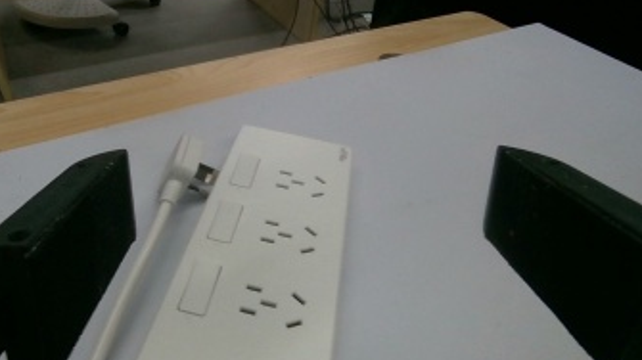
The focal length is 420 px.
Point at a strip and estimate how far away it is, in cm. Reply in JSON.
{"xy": [261, 267], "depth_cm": 22.4}
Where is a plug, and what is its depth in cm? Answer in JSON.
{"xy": [188, 165], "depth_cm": 26.7}
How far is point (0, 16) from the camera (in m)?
1.734
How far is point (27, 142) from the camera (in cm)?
34.3
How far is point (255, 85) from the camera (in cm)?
43.9
